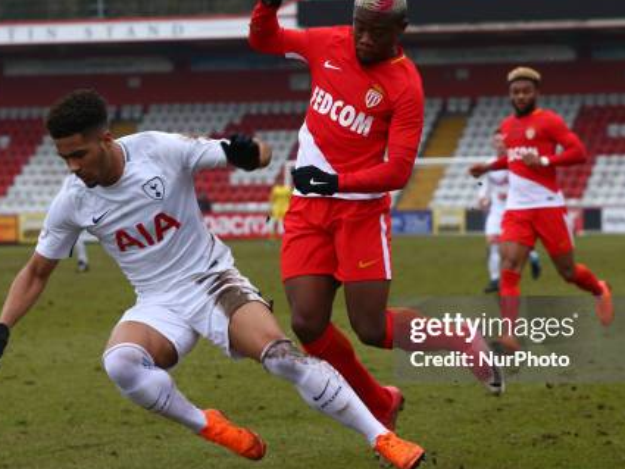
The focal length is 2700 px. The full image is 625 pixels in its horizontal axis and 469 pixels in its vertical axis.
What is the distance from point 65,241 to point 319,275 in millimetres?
2013

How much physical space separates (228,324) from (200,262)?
1.77 ft

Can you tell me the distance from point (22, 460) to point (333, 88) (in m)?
2.79

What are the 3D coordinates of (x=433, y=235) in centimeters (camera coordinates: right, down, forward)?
(337, 4, 7544)

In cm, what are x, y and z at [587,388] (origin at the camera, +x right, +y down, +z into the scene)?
(204, 115, 2001)

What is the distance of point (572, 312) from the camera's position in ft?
92.1

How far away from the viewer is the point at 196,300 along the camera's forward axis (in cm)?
1383

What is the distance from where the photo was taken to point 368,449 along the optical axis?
15.6 m

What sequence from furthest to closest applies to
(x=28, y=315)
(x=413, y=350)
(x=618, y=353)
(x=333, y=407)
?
(x=28, y=315) > (x=618, y=353) > (x=413, y=350) > (x=333, y=407)

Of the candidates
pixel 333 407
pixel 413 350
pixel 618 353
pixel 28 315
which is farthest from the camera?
pixel 28 315

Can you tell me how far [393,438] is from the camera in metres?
12.7

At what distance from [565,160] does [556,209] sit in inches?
20.0

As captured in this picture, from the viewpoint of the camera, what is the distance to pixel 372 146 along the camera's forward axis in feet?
49.1

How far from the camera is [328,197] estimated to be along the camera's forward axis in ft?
49.5

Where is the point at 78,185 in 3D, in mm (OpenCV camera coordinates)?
(-1180, -245, 13610)

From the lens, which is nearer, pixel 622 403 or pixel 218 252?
pixel 218 252

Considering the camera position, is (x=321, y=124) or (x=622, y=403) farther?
(x=622, y=403)

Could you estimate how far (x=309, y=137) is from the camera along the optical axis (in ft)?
50.2

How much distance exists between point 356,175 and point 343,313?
1796 cm

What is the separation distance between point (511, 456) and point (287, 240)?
179 cm

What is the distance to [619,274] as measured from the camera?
41780 millimetres

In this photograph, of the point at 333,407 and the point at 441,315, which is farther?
the point at 441,315

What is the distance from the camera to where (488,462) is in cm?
1458
